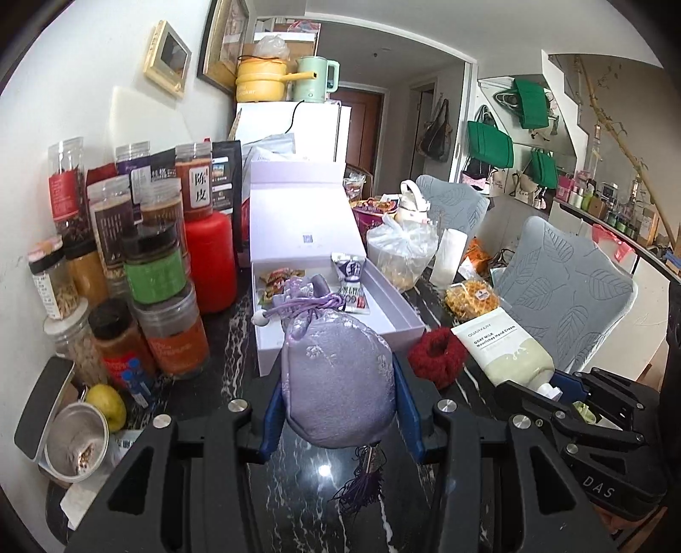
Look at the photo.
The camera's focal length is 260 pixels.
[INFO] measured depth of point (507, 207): 203.8 cm
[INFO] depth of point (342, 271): 48.2 cm
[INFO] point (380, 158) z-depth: 365.1 cm
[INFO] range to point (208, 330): 36.8 cm
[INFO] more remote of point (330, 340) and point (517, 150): Point (517, 150)
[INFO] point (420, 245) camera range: 50.3 cm
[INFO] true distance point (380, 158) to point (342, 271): 378.2 cm
